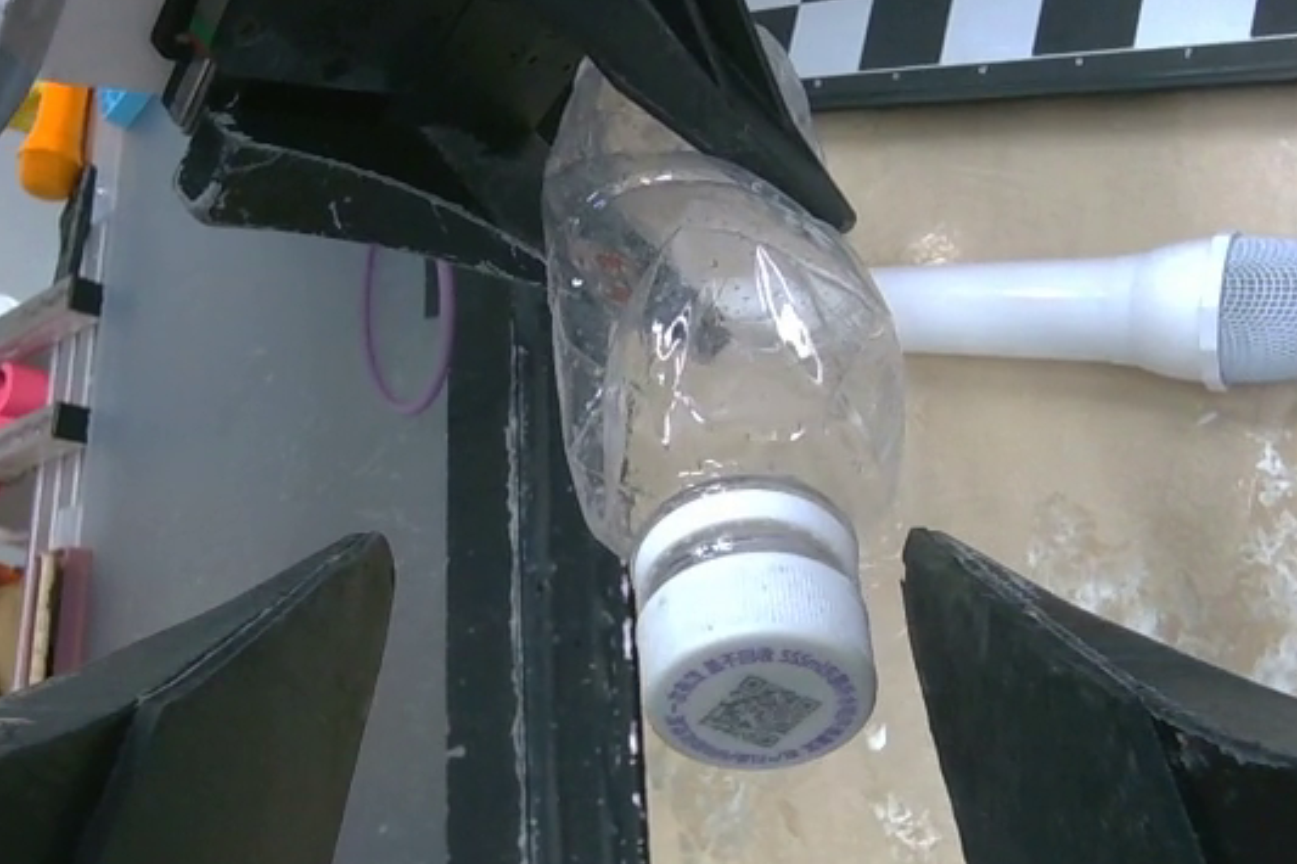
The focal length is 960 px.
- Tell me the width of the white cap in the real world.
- 28 millimeters
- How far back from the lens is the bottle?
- 142 millimeters
